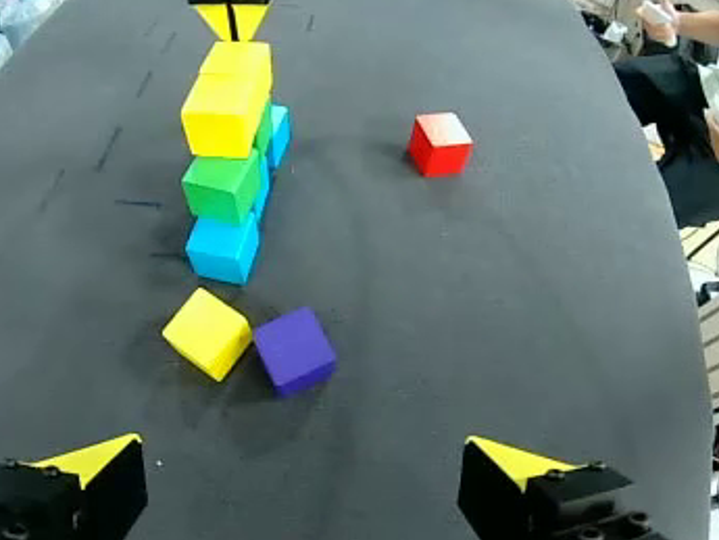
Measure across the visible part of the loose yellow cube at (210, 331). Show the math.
True span ≈ 3.3 cm
Edge pixels: (188, 362), (229, 307)
Span in the image = √((229 - 188)² + (362 - 307)²) = 69 px
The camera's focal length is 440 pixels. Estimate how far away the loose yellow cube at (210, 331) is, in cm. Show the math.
Depth = focal length · true span / span in the image = 440 · 3.3 / 69 = 21.0 cm
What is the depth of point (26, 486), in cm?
6.5
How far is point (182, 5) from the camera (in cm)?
39.8
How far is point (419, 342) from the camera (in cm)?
22.9
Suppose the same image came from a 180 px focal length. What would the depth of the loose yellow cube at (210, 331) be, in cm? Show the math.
Depth = focal length · true span / span in the image = 180 · 3.3 / 69 = 8.6 cm
